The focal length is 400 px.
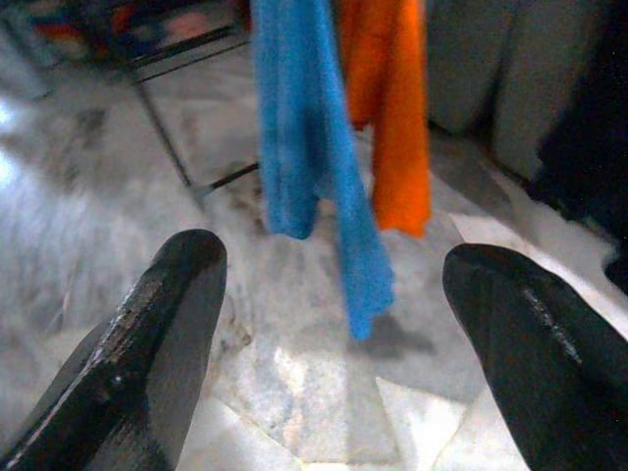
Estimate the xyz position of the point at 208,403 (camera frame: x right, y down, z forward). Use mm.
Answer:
(-193, 303, 712)

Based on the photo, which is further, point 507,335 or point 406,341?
point 406,341

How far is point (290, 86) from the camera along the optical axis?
0.394 m

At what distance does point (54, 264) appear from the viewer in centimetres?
90.6

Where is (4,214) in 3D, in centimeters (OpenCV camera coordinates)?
(-79.3, -5.7, 100.0)

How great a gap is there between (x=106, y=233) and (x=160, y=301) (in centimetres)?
100.9

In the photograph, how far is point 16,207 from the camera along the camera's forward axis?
101.6cm

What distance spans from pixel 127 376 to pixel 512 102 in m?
0.988

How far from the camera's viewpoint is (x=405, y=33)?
43.2 centimetres

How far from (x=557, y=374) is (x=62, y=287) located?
39.74 inches

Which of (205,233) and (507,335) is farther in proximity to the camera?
(205,233)

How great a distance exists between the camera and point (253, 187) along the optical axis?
1.027m

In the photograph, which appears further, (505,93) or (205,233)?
(505,93)

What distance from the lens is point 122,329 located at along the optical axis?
0.200 ft

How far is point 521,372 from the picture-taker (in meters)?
0.071

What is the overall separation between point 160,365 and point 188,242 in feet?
0.111

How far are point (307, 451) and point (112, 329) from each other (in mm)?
694

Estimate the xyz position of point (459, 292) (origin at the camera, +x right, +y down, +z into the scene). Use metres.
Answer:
(0.035, 0.014, 0.096)

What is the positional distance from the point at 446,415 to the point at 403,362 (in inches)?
4.52

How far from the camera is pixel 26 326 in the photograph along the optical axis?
2.688 ft

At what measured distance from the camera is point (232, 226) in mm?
954

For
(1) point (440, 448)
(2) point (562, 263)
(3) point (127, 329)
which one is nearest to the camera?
(3) point (127, 329)

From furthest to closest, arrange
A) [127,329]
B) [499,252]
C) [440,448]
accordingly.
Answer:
1. [440,448]
2. [499,252]
3. [127,329]
